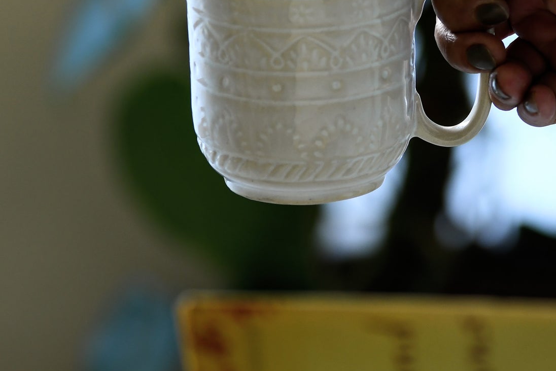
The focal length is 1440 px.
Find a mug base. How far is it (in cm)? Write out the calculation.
Position in the image: (303, 192)
Opposite edges: (230, 189), (383, 181)
Span in the image = sqrt((383 - 230)^2 + (189 - 181)^2) = 153 px
Actual span: about 5.6 cm
Distance = focal length * actual span / span in the image = 1440 * 5.6 / 153 = 52.7 cm
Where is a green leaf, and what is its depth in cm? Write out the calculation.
Position in the image: (204, 192)
Opposite edges: (118, 101), (298, 289)
Span in the image = sqrt((298 - 118)^2 + (289 - 101)^2) = 260 px
Actual span: about 17.7 cm
Distance = focal length * actual span / span in the image = 1440 * 17.7 / 260 = 98.0 cm
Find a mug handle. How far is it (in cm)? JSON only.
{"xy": [479, 103], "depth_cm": 57.8}
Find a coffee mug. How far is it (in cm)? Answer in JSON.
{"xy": [309, 62], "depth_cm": 50.8}
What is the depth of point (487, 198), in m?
1.009
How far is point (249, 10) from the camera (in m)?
0.506
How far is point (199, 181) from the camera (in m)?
0.975
